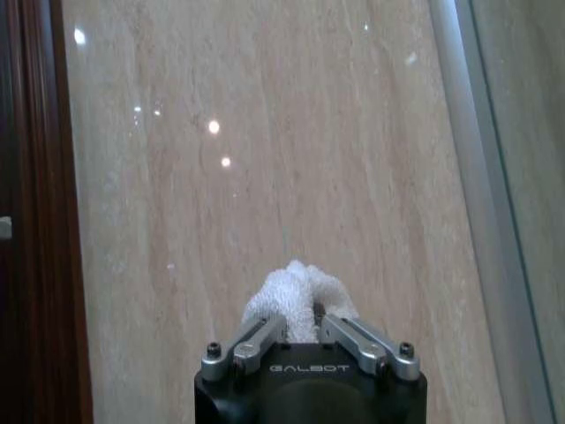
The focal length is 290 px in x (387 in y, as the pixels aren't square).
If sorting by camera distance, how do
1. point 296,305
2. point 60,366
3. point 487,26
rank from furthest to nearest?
point 487,26 > point 60,366 > point 296,305

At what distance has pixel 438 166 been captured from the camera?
386 mm

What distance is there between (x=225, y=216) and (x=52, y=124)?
8.39 inches

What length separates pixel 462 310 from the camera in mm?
368

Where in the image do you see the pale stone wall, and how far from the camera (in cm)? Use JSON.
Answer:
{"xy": [265, 177], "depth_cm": 36.3}

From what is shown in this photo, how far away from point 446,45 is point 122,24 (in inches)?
17.13

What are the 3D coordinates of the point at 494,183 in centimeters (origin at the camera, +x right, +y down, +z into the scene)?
(26.2, -3.2, 35.6)

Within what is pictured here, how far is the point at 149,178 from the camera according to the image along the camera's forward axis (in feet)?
1.15

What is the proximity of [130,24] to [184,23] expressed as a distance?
6.8 centimetres

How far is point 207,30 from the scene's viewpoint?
0.38 meters

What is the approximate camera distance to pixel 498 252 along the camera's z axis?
1.157 feet

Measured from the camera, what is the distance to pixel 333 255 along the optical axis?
36.0 cm

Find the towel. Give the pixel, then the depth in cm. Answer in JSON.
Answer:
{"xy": [295, 296], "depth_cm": 17.9}

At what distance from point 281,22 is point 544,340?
17.12 inches

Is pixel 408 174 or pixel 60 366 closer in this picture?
pixel 60 366

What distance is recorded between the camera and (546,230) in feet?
1.11

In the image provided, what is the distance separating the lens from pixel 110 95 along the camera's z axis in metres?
0.36

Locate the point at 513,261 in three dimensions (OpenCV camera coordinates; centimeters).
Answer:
(27.6, 4.0, 34.4)

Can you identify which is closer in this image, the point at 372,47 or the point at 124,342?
the point at 124,342
